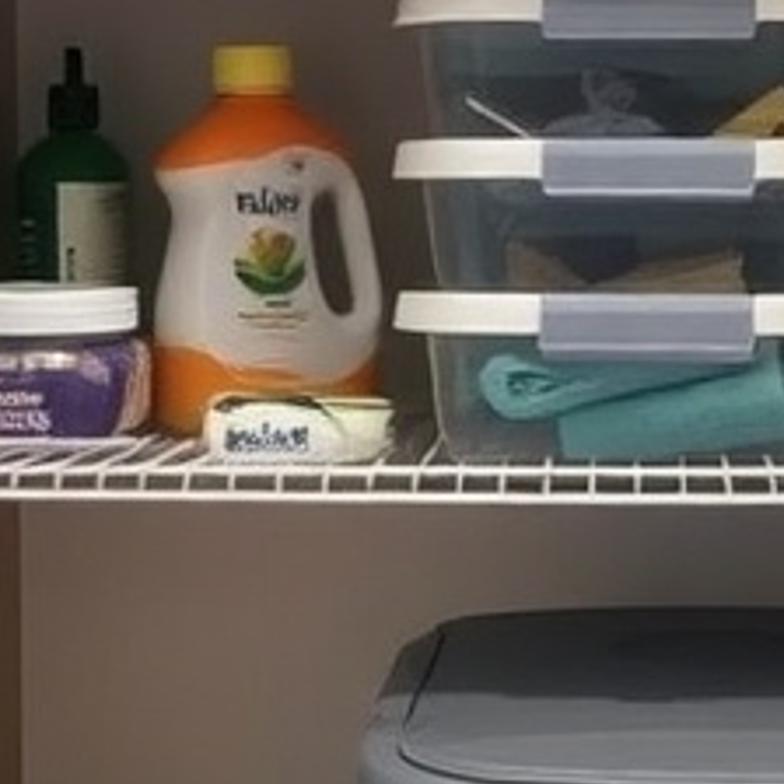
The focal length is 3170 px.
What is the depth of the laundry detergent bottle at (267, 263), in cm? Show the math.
Edges: (267, 45), (267, 402)
Real size ≈ 19.0 cm
Apparent size = 402 − 45 = 357 px
Depth = focal length × real size / apparent size = 3170 × 19.0 / 357 = 168.7 cm
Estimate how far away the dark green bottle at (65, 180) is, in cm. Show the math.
Edges: (73, 46), (72, 286)
Real size ≈ 13.4 cm
Apparent size = √((73 − 72)² + (286 − 46)²) = 240 px
Depth = focal length × real size / apparent size = 3170 × 13.4 / 240 = 177.0 cm
